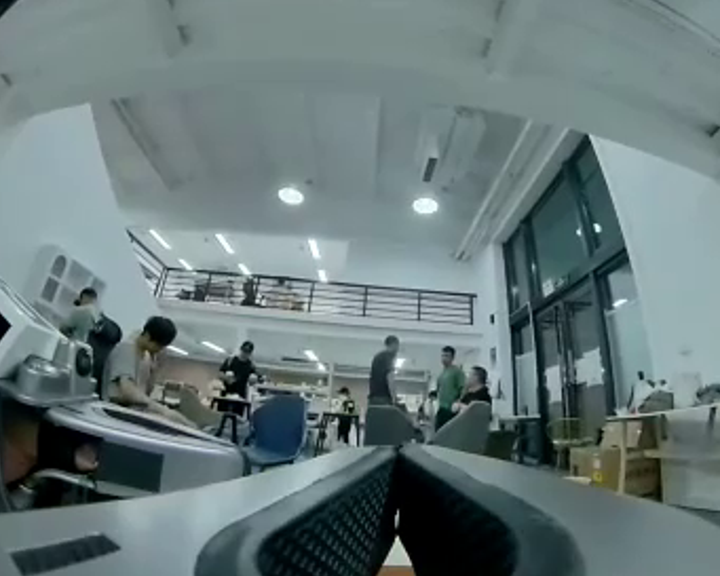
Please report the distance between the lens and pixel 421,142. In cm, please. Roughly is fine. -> 486
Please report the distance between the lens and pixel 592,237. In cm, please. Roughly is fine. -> 351
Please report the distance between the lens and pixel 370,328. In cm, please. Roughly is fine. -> 647
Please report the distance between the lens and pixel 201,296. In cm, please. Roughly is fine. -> 698
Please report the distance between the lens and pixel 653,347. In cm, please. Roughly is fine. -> 207
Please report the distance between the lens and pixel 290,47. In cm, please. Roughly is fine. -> 143
